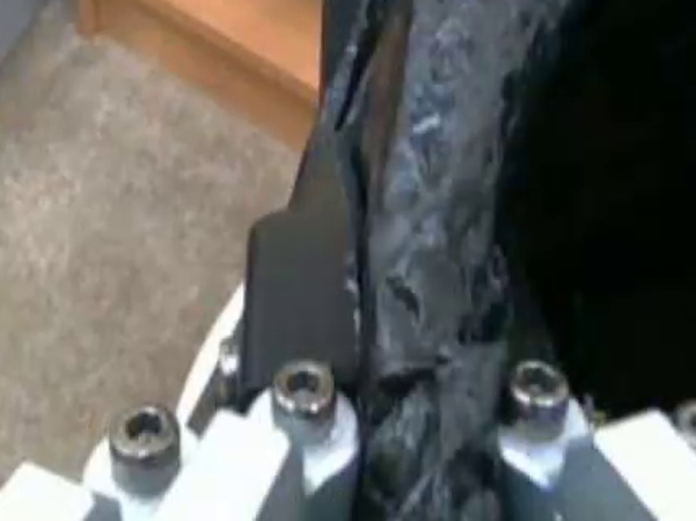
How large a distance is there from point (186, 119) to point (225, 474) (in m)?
0.58

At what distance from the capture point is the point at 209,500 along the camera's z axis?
8.2cm

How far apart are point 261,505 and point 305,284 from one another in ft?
0.11

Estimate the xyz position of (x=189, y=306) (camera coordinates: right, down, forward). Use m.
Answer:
(-0.115, 0.024, 0.562)

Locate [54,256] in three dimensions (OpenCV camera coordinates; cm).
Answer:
(-21.3, -0.2, 55.9)

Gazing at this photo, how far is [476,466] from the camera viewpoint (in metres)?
0.10

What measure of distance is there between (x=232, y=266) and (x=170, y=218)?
0.06m

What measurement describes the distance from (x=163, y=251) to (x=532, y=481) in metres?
0.51

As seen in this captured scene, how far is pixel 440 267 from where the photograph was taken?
10.1 centimetres

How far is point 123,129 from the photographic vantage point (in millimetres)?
630

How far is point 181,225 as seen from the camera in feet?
1.95

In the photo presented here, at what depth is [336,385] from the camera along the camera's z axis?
104 millimetres

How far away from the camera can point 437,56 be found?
105 millimetres

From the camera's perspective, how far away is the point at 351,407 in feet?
0.34

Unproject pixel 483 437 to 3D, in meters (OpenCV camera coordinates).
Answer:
(0.016, 0.016, 0.100)

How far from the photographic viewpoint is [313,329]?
0.11m
